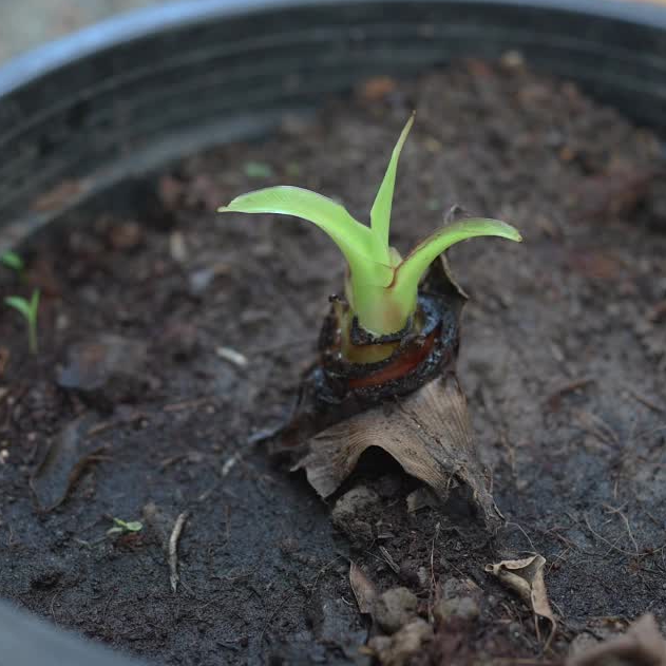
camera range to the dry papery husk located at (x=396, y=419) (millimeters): 337
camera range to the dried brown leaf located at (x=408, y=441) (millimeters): 334
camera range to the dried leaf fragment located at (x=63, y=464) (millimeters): 358
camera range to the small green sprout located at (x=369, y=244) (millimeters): 321
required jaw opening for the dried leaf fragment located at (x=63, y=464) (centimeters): 1.1
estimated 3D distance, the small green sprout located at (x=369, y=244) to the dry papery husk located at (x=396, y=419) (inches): 1.7
